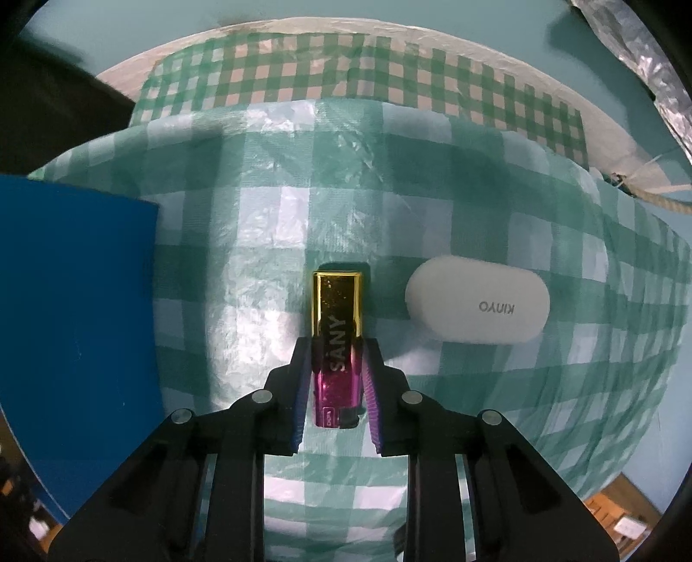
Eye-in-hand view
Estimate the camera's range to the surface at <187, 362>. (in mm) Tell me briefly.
The camera is 134 mm from the surface at <187, 362>.
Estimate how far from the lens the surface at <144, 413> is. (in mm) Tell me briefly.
Close to 115 mm.
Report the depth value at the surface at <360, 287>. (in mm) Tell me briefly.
Around 112 mm.
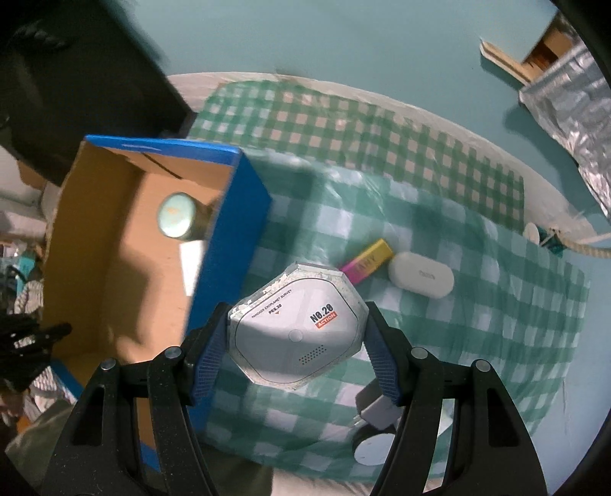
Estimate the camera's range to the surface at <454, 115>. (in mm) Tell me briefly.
The camera is 486 mm from the surface at <454, 115>.
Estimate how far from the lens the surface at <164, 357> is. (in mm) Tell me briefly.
Close to 69 mm.
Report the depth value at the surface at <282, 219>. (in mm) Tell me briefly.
Around 248 mm.
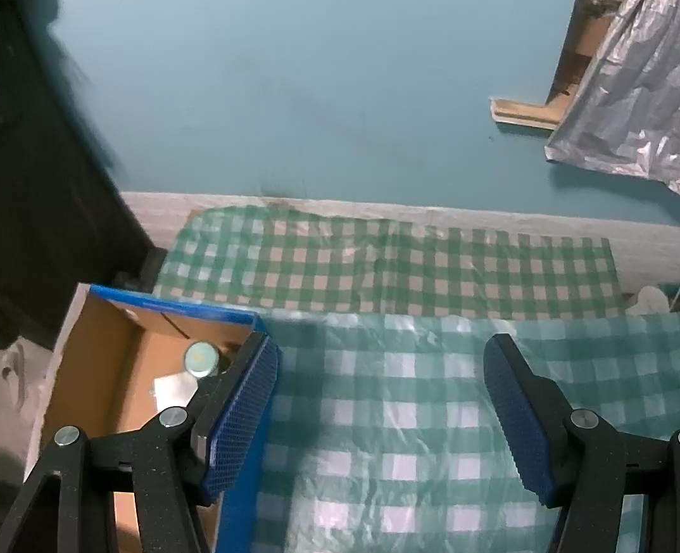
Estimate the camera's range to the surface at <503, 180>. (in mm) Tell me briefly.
The camera is 797 mm from the surface at <503, 180>.
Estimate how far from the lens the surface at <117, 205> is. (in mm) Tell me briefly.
Close to 1062 mm.
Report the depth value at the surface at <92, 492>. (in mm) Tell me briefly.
Around 62 mm.
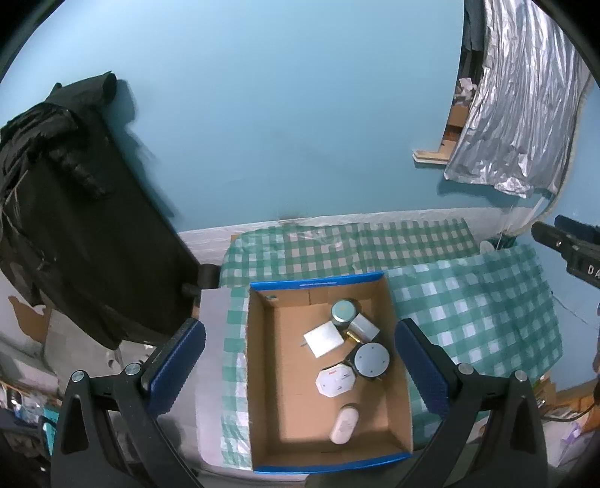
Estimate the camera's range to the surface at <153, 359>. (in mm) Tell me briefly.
The camera is 72 mm from the surface at <153, 359>.
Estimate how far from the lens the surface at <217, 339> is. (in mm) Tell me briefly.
Close to 430 mm.
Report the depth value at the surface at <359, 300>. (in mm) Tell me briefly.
Around 452 mm.
